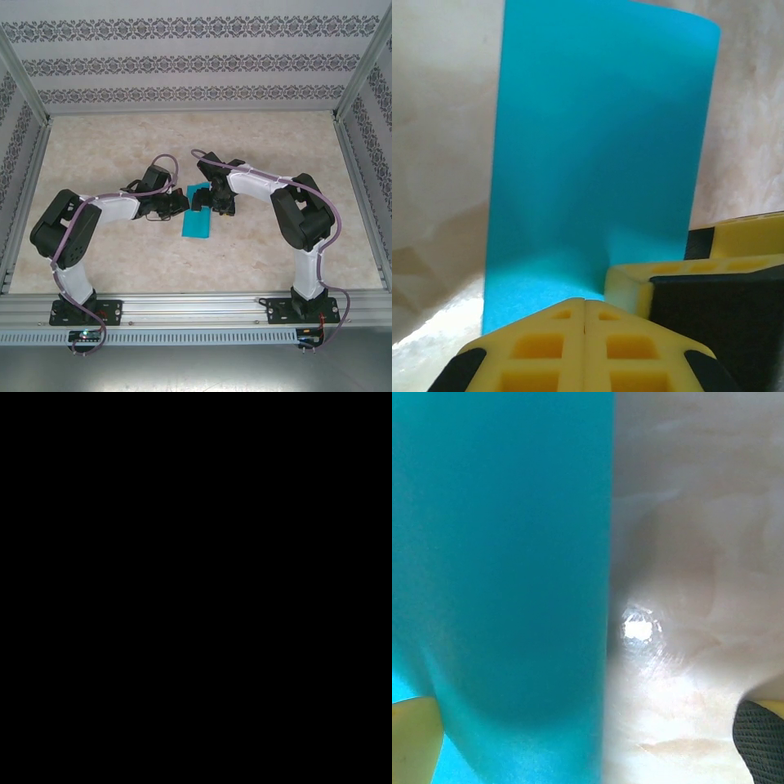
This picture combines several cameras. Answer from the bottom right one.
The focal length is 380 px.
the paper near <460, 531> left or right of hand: left
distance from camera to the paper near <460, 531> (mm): 86
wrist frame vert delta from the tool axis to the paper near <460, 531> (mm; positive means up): 44
